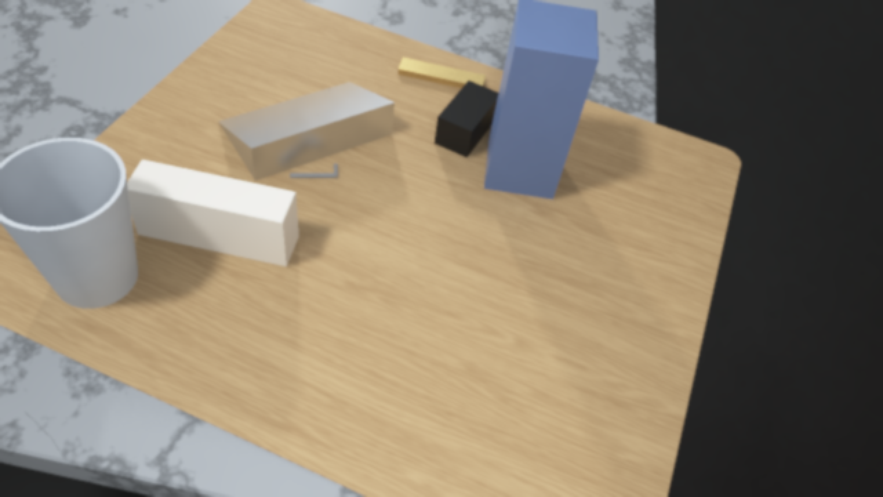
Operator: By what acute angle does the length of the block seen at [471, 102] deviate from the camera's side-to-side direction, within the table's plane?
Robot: 62°.
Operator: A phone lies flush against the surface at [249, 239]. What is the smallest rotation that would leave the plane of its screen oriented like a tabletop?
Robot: 90°.
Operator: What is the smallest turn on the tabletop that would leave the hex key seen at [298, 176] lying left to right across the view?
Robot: 6°.
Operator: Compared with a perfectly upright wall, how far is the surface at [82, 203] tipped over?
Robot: 7°.
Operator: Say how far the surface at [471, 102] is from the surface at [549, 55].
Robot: 14cm.
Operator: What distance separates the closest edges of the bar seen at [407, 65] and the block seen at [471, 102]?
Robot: 3cm.
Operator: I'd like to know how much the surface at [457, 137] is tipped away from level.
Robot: 90°.
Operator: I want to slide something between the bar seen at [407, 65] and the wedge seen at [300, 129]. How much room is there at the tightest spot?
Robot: 5cm.
